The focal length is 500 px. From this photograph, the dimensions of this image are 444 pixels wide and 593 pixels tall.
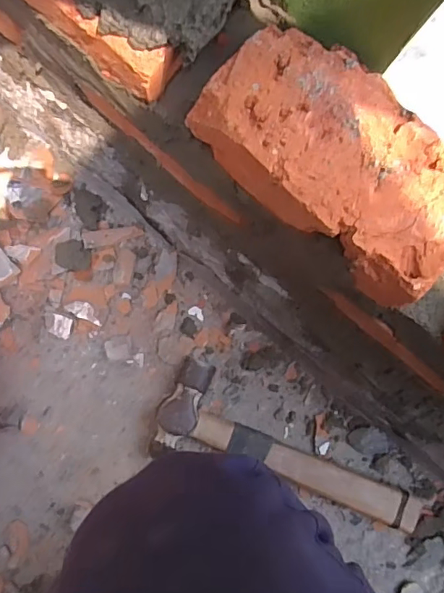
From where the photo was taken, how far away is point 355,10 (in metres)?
0.321

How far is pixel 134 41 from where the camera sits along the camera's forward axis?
1.016 feet

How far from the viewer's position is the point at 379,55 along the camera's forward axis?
336 mm

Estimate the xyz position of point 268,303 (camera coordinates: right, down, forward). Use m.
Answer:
(0.045, 0.007, 0.485)

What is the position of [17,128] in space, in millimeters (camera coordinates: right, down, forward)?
(-210, -172, 526)

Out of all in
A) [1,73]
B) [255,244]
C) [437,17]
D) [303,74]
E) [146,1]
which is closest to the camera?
[146,1]

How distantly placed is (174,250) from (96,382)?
161mm

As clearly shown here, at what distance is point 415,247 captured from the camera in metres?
0.333

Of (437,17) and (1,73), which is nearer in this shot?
(1,73)

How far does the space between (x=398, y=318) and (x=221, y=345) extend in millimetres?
223

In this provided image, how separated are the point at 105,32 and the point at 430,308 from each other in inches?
11.12

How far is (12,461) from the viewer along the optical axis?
0.507 m

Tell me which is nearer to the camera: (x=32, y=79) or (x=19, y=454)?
(x=32, y=79)

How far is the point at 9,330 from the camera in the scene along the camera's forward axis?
0.515 meters

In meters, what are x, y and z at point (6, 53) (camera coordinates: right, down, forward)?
(-0.187, -0.210, 0.447)

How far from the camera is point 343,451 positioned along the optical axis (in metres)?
0.560

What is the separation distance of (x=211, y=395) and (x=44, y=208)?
26.5 cm

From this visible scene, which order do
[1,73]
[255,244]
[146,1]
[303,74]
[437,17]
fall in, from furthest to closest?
[437,17]
[1,73]
[255,244]
[303,74]
[146,1]

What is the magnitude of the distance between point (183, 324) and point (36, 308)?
0.155 metres

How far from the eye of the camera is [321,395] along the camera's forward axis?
1.837 feet

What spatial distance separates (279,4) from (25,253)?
1.069 ft

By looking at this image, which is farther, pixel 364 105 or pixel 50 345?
pixel 50 345

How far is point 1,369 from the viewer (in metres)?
0.513
